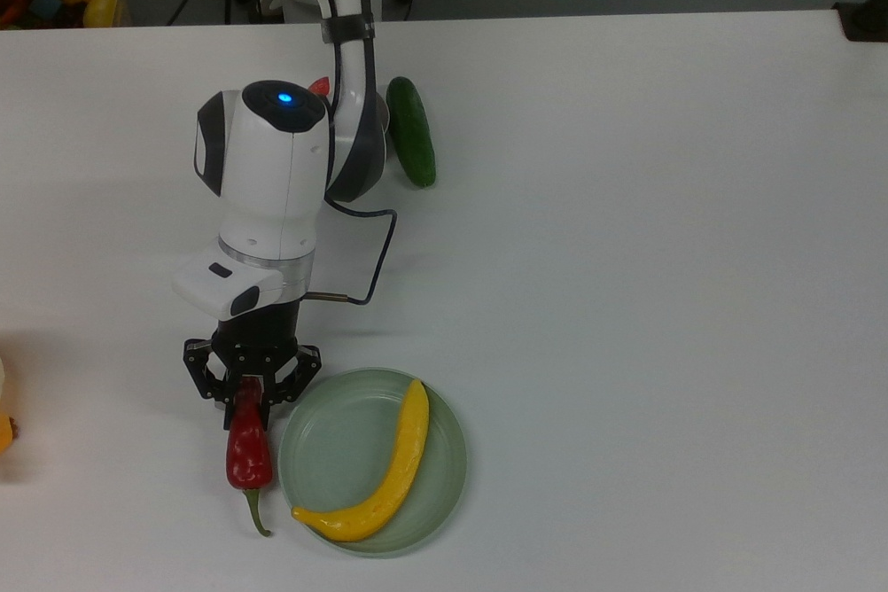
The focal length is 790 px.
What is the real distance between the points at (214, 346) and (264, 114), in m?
0.246
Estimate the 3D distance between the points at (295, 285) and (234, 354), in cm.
11.1
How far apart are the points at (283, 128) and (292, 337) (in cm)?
21.8
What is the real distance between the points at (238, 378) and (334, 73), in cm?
31.2
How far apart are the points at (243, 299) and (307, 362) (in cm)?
14.5
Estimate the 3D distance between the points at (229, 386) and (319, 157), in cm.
26.3
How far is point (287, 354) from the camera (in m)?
0.782
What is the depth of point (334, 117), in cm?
73.7
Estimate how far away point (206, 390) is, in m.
0.789
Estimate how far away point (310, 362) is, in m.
0.791
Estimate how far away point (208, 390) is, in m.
0.789
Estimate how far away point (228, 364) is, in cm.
77.7
